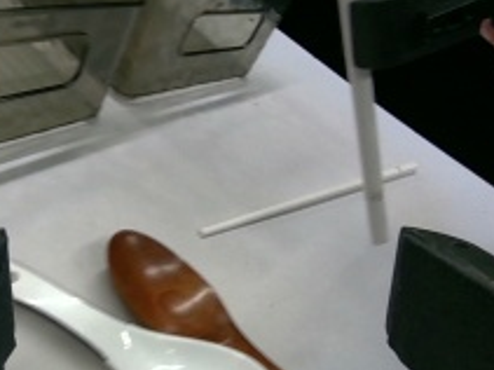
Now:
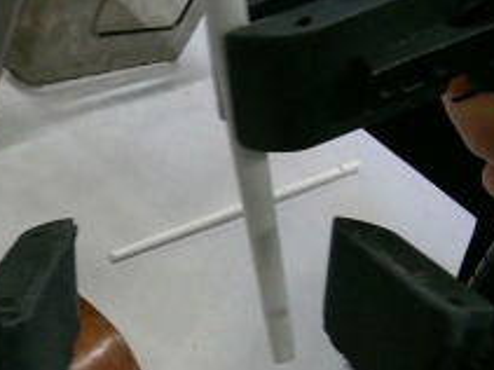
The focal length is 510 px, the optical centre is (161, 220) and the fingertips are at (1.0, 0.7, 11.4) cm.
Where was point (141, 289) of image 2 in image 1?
[226, 258]
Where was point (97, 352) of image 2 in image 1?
[195, 299]
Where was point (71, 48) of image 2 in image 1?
[161, 66]
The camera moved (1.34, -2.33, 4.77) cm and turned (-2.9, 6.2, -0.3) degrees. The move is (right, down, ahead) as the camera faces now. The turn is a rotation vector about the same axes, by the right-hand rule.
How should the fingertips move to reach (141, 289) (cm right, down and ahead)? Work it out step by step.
Match in image 1: (226, 258)
Lens distortion: small
Corrected for the turn = (226, 258) rotated by (2.9, -6.2, 0.3) degrees = (170, 232)
Shift in y = 232 - 289 = -57 px
Pixels from centre = 232 - 220 = 12 px
Depth = (focal length * move down - pixels from centre * move ahead) / shift = (510 * (-2.33) - 12 * 4.77) / (-57) = (-1188.3 - 57.24) / (-57) = -1245.54 / (-57) = 21.9 cm
Right of the camera = (x - centre x) * depth / focal length = (141 - 161) * 21.9 / 510 = -0.9 cm
Down from the camera = (y - centre y) * depth / focal length = (289 - 220) * 21.9 / 510 = 3.0 cm
From the fingertips = (right, down, depth) - fingertips = (-0.9, 3.0, 21.9) - (1.0, 0.7, 11.4) = (-1.9, 2.3, 10.5) cm
Between the fingers? no
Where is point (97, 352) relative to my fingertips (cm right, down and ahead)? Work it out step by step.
Match in image 1: (195, 299)
Lens distortion: small
Corrected for the turn = (195, 299) rotated by (2.9, -6.2, 0.3) degrees = (139, 273)
Shift in y = 273 - 352 = -79 px
Pixels from centre = 273 - 220 = 53 px
Depth = (focal length * move down - pixels from centre * move ahead) / shift = (510 * (-2.33) - 53 * 4.77) / (-79) = (-1188.3 - 252.81) / (-79) = -1441.11 / (-79) = 18.2 cm
Right of the camera = (x - centre x) * depth / focal length = (97 - 161) * 18.2 / 510 = -2.3 cm
Down from the camera = (y - centre y) * depth / focal length = (352 - 220) * 18.2 / 510 = 4.7 cm
From the fingertips = (right, down, depth) - fingertips = (-2.3, 4.7, 18.2) - (1.0, 0.7, 11.4) = (-3.3, 4.0, 6.8) cm
Between the fingers? no
